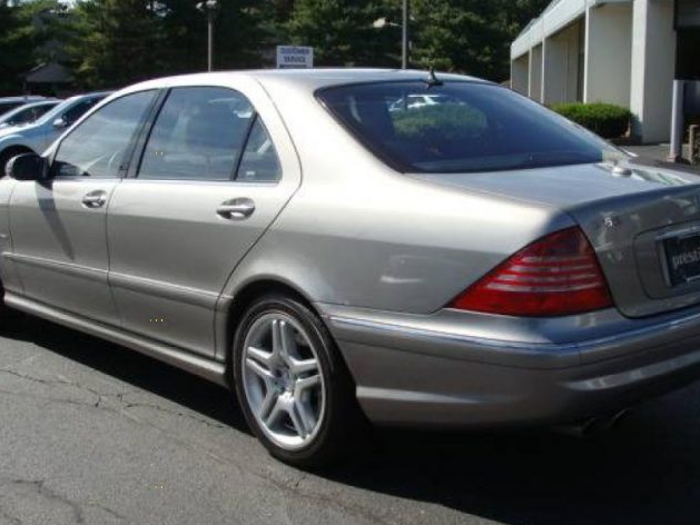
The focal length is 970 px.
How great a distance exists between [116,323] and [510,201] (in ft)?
7.98

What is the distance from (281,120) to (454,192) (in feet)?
3.36

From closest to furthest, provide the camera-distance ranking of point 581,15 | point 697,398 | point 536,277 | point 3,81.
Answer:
point 536,277 → point 697,398 → point 581,15 → point 3,81

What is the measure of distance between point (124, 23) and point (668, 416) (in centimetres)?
4650

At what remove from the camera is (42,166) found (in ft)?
17.9

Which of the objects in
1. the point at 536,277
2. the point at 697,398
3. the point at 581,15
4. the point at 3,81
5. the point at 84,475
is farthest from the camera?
the point at 3,81

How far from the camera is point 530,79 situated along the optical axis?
46.4m

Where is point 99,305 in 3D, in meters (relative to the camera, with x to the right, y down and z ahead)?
(-1.29, 0.22, 5.04)

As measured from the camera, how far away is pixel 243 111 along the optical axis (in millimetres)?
4381

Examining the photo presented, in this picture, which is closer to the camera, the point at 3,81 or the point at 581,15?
the point at 581,15

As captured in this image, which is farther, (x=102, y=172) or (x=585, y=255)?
(x=102, y=172)

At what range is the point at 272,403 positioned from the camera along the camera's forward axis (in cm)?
408

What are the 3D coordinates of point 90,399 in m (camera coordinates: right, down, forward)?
(-1.34, 0.71, 5.04)

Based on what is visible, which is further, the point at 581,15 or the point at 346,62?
the point at 346,62

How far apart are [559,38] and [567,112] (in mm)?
15227

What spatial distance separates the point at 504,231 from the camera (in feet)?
10.7

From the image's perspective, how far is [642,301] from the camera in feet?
11.1

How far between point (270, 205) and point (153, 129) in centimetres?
118

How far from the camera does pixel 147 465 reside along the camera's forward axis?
4138 millimetres

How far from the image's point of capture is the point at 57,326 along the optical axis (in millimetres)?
6567

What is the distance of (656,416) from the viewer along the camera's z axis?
4.55 m

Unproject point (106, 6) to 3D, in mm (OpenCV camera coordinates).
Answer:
(-11902, -12534, 47590)

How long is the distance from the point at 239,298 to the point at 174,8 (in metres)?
48.7
